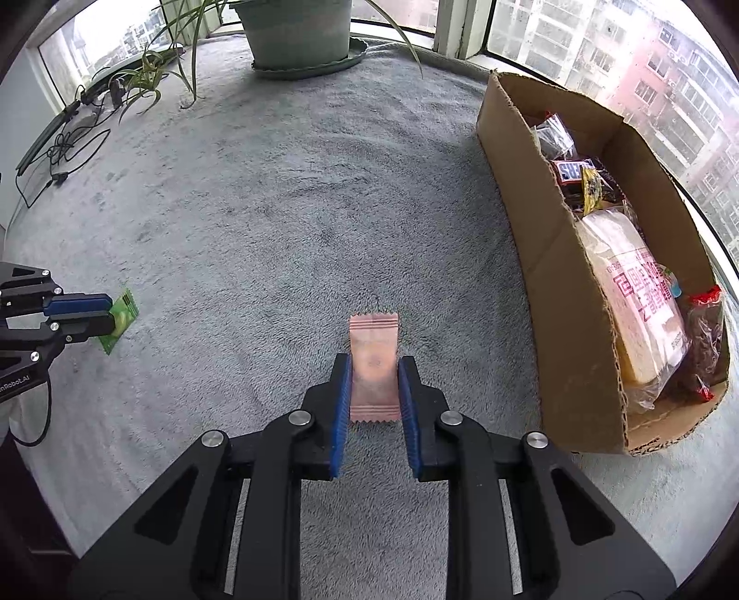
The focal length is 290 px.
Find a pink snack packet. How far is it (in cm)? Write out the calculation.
Location: (372, 355)
Endpoints: (372, 313), (375, 421)
Apparent size = √((375 − 372)² + (421 − 313)²) = 108 px
Physical size ≈ 5.0 cm
Distance = focal length × physical size / apparent size = 290 × 5.0 / 108 = 13.4 cm
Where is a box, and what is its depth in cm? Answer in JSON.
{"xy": [554, 285], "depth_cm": 11.6}
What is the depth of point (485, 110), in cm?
17.3
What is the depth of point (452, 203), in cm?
17.5
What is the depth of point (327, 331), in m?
0.14
